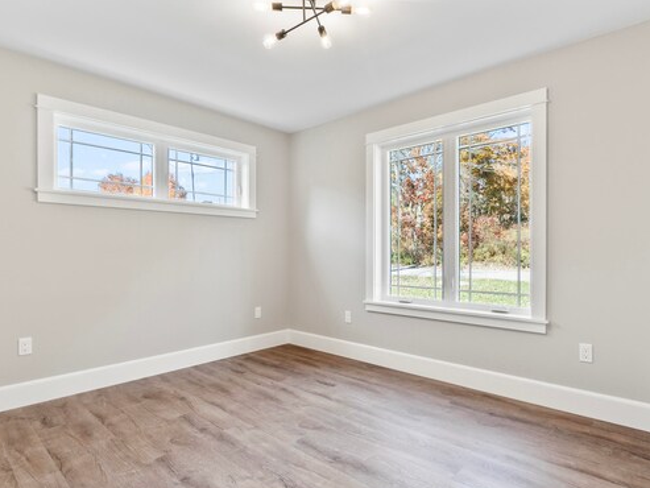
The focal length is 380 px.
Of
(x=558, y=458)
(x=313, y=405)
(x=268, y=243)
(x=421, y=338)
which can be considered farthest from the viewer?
(x=268, y=243)

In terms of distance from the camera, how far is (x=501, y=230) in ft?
9.52

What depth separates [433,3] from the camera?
218cm

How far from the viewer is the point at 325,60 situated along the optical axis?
284 cm

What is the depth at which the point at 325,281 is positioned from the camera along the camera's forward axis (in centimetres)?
417

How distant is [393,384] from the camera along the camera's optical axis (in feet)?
10.1

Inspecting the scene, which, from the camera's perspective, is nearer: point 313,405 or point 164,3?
point 164,3

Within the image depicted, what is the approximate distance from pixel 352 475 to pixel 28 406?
2409 mm

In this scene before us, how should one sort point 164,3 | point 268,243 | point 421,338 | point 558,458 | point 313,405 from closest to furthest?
1. point 558,458
2. point 164,3
3. point 313,405
4. point 421,338
5. point 268,243

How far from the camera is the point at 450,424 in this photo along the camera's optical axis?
232 cm

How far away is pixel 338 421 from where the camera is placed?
243 centimetres

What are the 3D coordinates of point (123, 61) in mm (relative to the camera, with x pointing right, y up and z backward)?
(-1480, 1343, -2946)

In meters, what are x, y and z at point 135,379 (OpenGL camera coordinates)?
(-1.60, -1.15, -3.29)

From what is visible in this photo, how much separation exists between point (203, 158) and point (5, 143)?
1530 mm

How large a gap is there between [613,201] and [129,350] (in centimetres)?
382

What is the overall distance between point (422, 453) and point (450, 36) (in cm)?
256

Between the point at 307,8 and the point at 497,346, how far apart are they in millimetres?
2616

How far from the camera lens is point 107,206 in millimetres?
3205

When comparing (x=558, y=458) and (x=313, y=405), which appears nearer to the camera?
(x=558, y=458)

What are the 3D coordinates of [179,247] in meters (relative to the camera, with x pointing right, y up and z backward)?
(-1.35, -0.04, -3.64)

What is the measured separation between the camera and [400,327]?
346 centimetres

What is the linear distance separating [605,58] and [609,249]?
1236 millimetres

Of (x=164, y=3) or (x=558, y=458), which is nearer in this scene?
(x=558, y=458)
